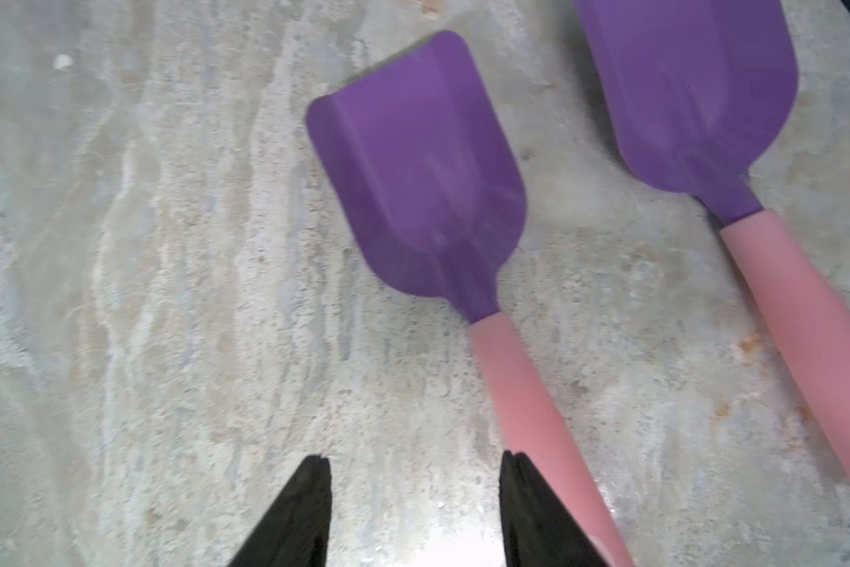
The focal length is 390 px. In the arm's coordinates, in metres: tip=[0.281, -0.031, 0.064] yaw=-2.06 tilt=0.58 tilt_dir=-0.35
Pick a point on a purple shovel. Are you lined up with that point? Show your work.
Purple shovel: pixel (681, 9)
Going straight down, the gripper lands at: (419, 410)
Gap right in the image ≈ 0.098 m
Gap up in the image ≈ 0.142 m
Image right, in the arm's axes = (cos(yaw), sin(yaw)) = (cos(-2.06), sin(-2.06)) = (-0.470, -0.883)
Image up, in the arm's axes = (-sin(yaw), cos(yaw)) = (0.883, -0.470)
Move = gap right * image right + gap up * image up = 0.098 * (-0.470, -0.883) + 0.142 * (0.883, -0.470) = (0.079, -0.153) m
New position = tip + move = (0.281, -0.031) + (0.079, -0.153) = (0.360, -0.184) m
Length of the move = sqrt(0.079^2 + (-0.153)^2) = 0.172 m
Lined up (within 0.02 m)? 0.172 >= 0.02, so no
